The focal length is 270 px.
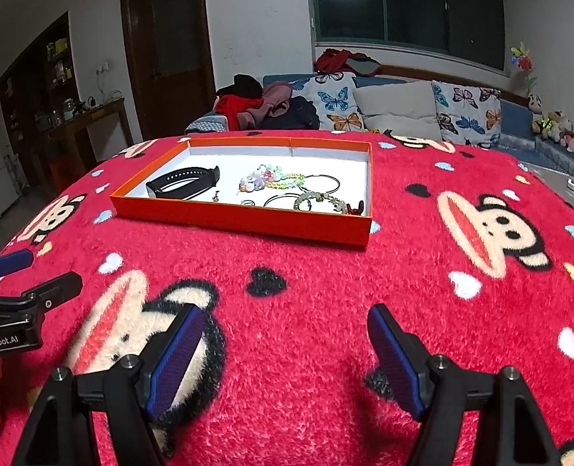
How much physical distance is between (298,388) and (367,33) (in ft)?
9.452

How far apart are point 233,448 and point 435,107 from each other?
1980 millimetres

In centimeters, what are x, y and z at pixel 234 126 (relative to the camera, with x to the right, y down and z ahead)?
(-29.0, -58.8, 137.1)

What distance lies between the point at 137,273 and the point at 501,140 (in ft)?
7.652

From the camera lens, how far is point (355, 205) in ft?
0.881

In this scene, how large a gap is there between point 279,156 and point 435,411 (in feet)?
1.243

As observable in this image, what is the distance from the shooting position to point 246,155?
401 mm

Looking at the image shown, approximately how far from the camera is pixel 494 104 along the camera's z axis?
134.3 centimetres

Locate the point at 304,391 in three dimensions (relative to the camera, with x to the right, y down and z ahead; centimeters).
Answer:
(1.0, 8.7, 12.7)

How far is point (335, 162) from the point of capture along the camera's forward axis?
0.357 m

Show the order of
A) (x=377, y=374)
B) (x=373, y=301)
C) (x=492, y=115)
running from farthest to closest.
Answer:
(x=492, y=115) → (x=373, y=301) → (x=377, y=374)

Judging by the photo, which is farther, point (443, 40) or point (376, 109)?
point (443, 40)

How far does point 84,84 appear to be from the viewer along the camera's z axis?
6.143ft

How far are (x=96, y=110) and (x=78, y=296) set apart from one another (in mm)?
2390

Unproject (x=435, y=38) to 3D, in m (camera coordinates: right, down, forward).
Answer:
(1.504, -1.994, 1.854)

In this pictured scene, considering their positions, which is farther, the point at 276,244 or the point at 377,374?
the point at 276,244

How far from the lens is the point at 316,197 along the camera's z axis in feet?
0.938

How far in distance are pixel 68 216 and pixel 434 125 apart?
75.77 inches

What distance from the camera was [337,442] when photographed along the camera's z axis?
102mm

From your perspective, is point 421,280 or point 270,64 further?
point 270,64

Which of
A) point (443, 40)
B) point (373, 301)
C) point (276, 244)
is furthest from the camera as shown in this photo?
point (443, 40)

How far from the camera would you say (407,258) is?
0.211 m

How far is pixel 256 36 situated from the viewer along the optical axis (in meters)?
1.619
